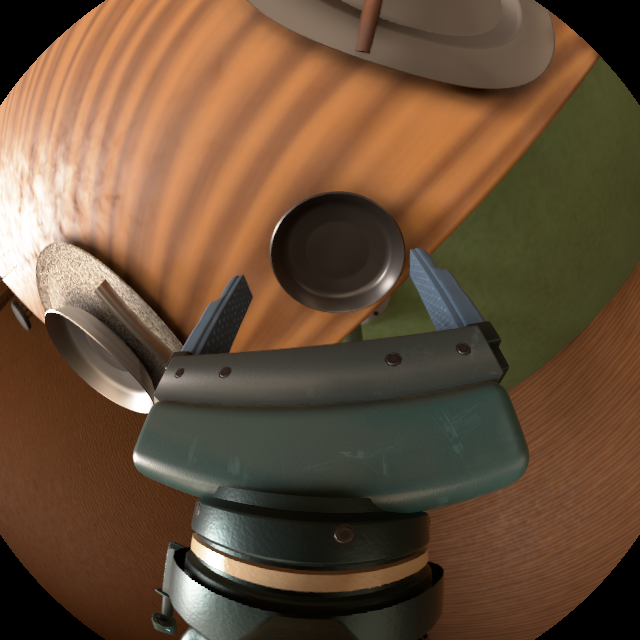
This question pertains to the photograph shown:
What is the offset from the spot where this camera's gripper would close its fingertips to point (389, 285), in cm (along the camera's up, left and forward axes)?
(-0.2, -5.3, 3.4)

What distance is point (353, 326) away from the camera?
0.244 metres

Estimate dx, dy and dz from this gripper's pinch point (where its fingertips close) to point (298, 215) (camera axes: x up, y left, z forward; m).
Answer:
(0.046, 0.020, 0.008)

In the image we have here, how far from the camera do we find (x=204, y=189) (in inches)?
6.01

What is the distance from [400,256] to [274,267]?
0.098m

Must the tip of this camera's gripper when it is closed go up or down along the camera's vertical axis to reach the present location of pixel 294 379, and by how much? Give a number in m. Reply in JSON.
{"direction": "down", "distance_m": 0.047}

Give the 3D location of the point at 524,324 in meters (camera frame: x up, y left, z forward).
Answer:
(-0.031, -1.407, 1.161)

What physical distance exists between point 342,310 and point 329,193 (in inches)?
3.94

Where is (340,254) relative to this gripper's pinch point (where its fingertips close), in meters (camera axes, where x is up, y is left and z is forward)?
(0.022, -0.013, 0.033)

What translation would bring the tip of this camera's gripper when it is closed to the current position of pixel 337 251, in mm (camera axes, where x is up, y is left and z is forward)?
(24, -10, 32)

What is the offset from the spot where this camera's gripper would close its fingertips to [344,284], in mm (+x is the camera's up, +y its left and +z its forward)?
(0, -17, 51)

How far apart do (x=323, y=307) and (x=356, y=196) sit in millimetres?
99

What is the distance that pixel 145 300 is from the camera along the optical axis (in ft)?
0.761

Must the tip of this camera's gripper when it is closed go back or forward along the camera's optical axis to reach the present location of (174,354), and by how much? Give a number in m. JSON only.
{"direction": "back", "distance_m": 0.055}

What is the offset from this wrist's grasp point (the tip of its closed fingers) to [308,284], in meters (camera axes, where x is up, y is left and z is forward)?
(0.000, 0.014, 0.051)

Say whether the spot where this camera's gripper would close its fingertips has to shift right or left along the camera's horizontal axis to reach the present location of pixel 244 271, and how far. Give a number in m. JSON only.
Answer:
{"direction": "left", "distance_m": 0.074}

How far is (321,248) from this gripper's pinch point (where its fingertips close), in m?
0.041

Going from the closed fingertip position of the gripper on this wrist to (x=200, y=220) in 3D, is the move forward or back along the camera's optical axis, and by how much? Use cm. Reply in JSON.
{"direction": "forward", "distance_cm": 2.1}

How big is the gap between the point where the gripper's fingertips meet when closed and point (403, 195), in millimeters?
88

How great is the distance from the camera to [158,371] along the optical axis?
32.8 cm
